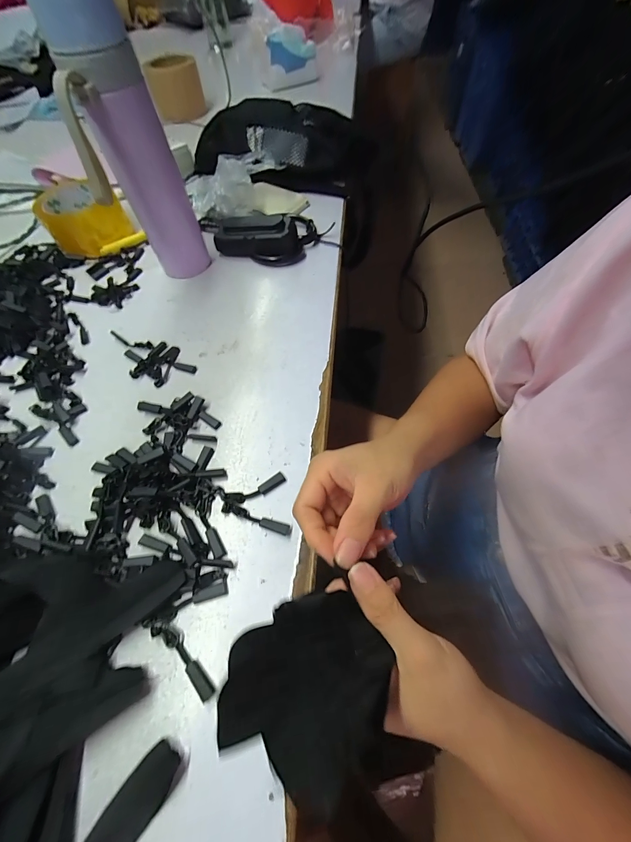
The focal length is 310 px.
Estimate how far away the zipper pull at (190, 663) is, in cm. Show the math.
Opposite edges: (156, 621), (214, 696)
Real size ≈ 6.3 cm
Size in pixels = √((214 - 156)² + (696 - 621)²) = 95 px
Distance = focal length · real size / size in pixels = 310 · 6.3 / 95 = 20.6 cm
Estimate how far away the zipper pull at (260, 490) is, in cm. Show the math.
Opposite edges: (225, 500), (285, 477)
Real size ≈ 5.5 cm
Size in pixels = √((285 - 225)² + (500 - 477)²) = 64 px
Distance = focal length · real size / size in pixels = 310 · 5.5 / 64 = 26.6 cm
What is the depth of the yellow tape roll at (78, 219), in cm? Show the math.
Opposite edges: (37, 219), (130, 219)
Real size ≈ 13.3 cm
Size in pixels = 130 - 37 = 93 px
Distance = focal length · real size / size in pixels = 310 · 13.3 / 93 = 44.3 cm
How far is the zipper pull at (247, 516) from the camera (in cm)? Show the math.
Opposite edges: (222, 506), (291, 533)
Real size ≈ 6.0 cm
Size in pixels = √((291 - 222)² + (533 - 506)²) = 74 px
Distance = focal length · real size / size in pixels = 310 · 6.0 / 74 = 25.1 cm
